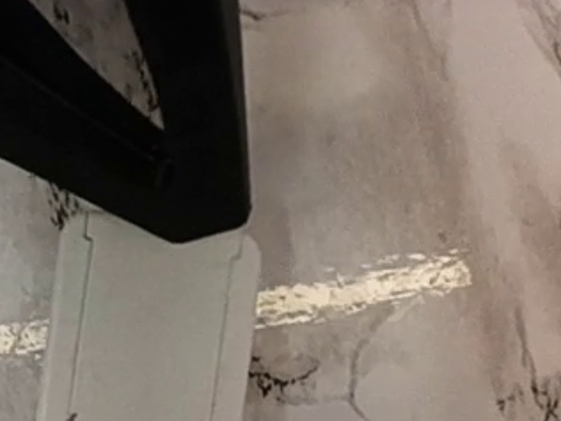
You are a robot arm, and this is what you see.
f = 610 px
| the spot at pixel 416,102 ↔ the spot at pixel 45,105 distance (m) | 0.085 |
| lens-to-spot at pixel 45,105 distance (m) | 0.080 |
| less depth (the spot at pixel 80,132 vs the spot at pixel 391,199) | spot at pixel 80,132 |
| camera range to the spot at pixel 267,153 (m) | 0.127 |
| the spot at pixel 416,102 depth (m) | 0.135 |
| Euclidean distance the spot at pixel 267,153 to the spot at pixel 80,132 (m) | 0.051 |
